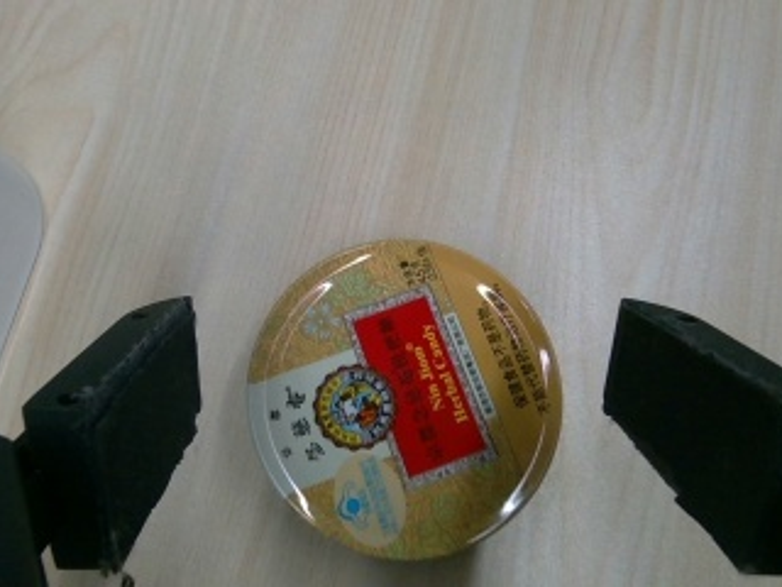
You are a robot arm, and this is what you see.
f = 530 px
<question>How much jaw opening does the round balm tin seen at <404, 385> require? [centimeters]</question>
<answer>6.9 cm</answer>
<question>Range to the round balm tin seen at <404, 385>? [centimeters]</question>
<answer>11.7 cm</answer>
